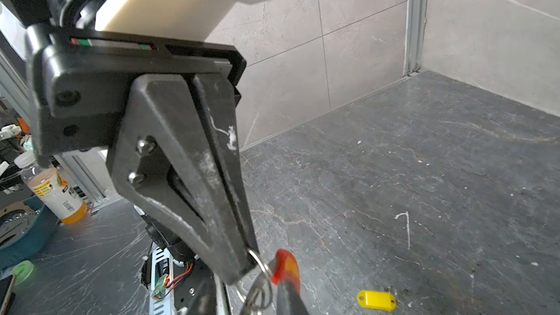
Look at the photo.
How far does the hand need to go straight ahead to be even with the yellow-tagged key, in cm? Tell me briefly. Around 17 centimeters to go.
Which way should the end effector shift to line up with the yellow-tagged key, left or right? Tell me briefly. Right for the yellow-tagged key.
image from the wrist: is it up or down to get on the yellow-tagged key
Tell me briefly. Down, in the camera frame.
